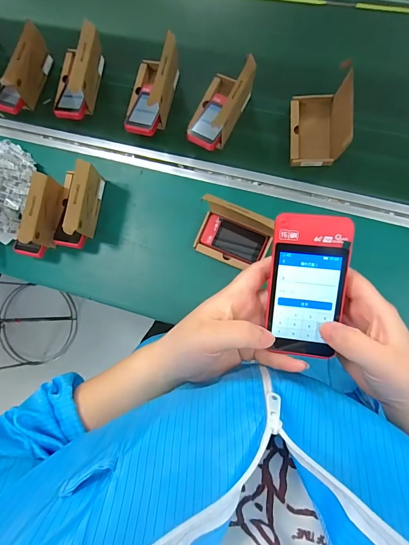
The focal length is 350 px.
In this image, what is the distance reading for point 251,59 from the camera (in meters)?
0.633

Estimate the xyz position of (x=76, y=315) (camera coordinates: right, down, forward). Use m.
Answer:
(-0.557, 0.188, 1.512)

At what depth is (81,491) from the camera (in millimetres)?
231

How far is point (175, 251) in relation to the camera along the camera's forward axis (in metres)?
0.717

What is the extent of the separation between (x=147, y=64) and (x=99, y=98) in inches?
5.27

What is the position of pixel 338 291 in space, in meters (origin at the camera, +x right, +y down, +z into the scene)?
(0.110, 0.015, 0.286)

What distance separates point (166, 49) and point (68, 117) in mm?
256

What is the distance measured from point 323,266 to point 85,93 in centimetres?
67.0

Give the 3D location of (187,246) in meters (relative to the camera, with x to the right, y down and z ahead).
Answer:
(-0.035, -0.053, 0.710)

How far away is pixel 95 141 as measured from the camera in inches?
31.17

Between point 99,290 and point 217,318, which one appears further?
point 99,290

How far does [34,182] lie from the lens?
64.7 cm

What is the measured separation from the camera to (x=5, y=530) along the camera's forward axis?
8.27 inches

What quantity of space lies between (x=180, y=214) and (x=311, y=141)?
0.304 meters

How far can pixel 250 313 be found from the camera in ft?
1.012

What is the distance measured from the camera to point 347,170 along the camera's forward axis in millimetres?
683

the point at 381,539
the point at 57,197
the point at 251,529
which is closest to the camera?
the point at 381,539

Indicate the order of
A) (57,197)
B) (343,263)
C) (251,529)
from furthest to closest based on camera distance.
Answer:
(57,197)
(343,263)
(251,529)

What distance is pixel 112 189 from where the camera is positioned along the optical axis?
751mm

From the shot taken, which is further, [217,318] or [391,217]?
[391,217]

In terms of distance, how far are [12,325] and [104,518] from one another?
5.002 ft

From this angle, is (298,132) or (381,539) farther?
(298,132)

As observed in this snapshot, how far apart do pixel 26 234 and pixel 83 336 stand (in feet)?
3.226
